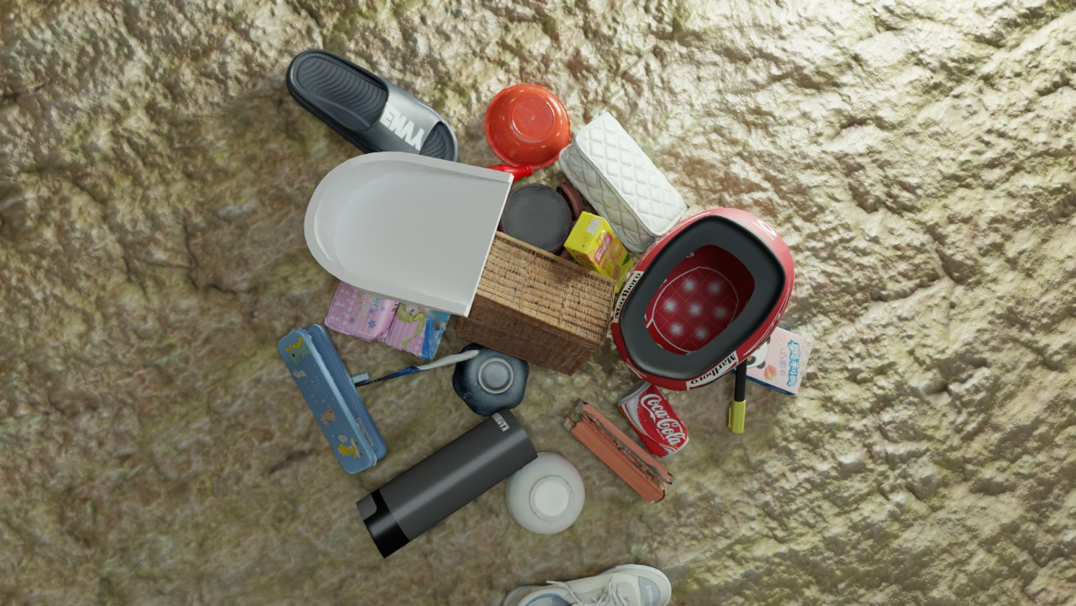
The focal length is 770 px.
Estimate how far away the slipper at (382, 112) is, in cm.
106.3
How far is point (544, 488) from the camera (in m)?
1.04
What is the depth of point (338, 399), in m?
0.99
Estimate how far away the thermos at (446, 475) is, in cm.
103.7
